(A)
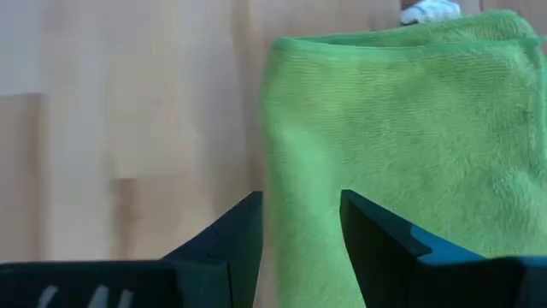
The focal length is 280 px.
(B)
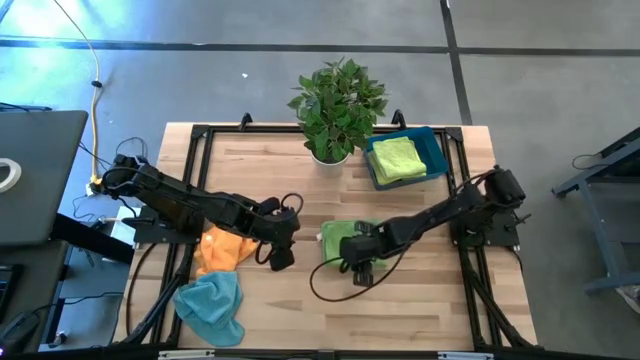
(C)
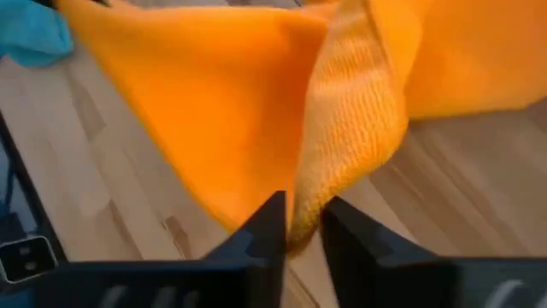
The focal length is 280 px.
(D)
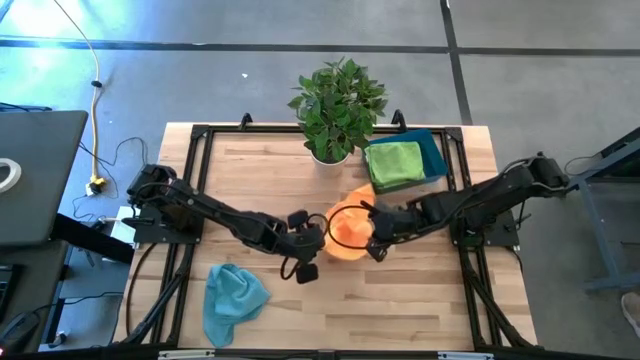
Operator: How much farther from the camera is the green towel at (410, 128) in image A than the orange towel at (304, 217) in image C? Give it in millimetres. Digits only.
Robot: 61
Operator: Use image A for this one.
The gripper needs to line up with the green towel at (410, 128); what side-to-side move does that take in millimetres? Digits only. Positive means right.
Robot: 63
